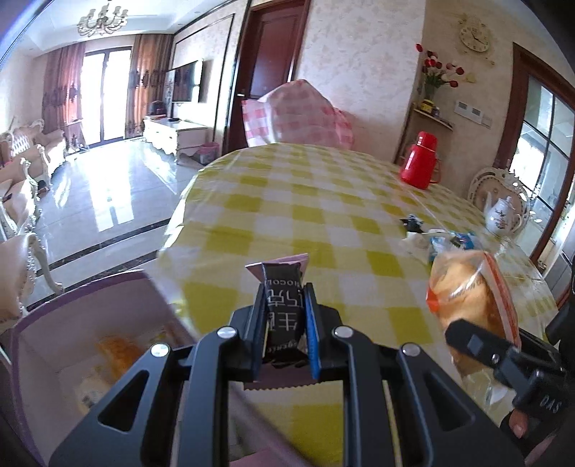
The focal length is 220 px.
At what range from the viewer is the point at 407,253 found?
0.351 meters

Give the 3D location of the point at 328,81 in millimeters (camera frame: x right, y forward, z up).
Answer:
(327, 1405, 1219)

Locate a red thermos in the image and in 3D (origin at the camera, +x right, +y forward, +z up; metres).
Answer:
(420, 165), at (0.536, 0.739, 0.285)

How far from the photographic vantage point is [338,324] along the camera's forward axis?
8.6 cm

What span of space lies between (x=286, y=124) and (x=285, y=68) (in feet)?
3.549

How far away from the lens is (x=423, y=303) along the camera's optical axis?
25.2cm

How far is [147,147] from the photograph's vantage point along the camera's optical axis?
3.203 m

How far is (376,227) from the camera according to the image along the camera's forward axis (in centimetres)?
40.7

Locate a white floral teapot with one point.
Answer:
[502, 216]

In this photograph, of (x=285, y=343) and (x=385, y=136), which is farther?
(x=385, y=136)

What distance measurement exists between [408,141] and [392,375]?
1646 millimetres

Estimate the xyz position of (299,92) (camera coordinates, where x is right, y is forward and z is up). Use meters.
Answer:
(0.084, 1.192, 0.914)

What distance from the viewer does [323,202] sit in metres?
0.449

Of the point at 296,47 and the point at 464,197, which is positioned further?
the point at 296,47

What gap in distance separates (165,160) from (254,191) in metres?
3.032

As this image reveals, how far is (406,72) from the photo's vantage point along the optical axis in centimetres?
98.5

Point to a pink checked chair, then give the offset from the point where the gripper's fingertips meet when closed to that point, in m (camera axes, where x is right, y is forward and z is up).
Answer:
(298,111), offset (0.075, 1.081, 0.805)

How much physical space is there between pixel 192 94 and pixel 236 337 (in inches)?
149.45

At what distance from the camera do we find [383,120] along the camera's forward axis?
49.68 inches

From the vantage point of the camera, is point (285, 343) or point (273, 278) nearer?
point (285, 343)

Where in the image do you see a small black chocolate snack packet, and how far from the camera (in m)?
[282, 305], 0.103 m
